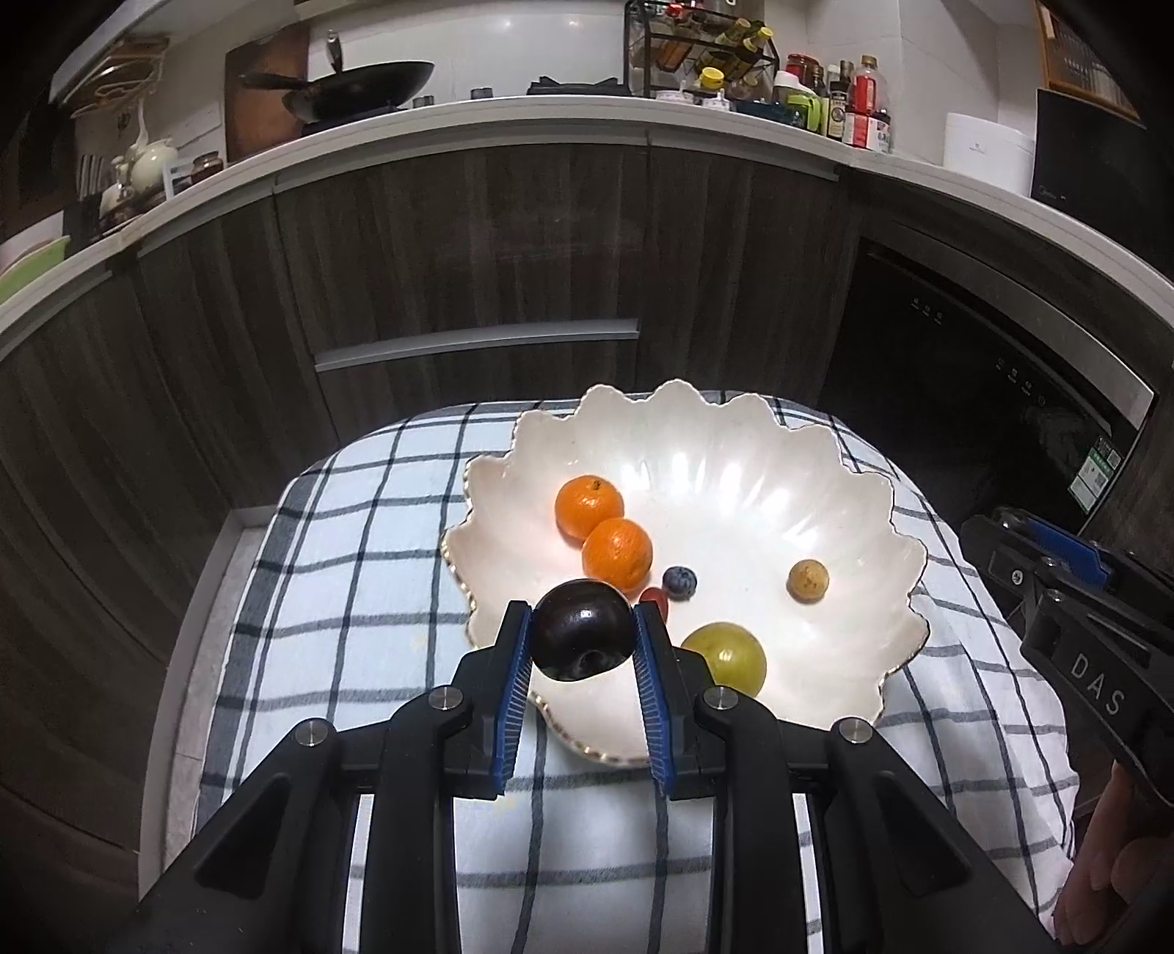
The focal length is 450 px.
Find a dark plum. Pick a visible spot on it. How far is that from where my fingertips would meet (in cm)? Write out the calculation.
Where the fingertips would meet: at (580, 617), depth ≈ 13.1 cm
Dark plum: at (582, 630), depth ≈ 10.5 cm
Forward = object depth − fingertip depth = 10.5 − 13.1 = -2.6 cm
Right of the fingertips ≈ 0.0 cm
Down from the fingertips ≈ -0.4 cm
Distance = √(forward² + right² + down²) = √((-2.6)² + 0.0² + (-0.4)²) = 2.6 cm
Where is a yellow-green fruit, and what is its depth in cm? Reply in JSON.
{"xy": [725, 657], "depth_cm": 19.6}
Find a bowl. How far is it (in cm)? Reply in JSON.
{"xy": [844, 470], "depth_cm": 28.4}
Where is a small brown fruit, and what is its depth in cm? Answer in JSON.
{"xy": [808, 580], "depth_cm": 25.5}
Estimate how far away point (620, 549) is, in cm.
25.2
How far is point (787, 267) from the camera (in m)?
0.677
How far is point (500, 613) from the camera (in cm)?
22.7
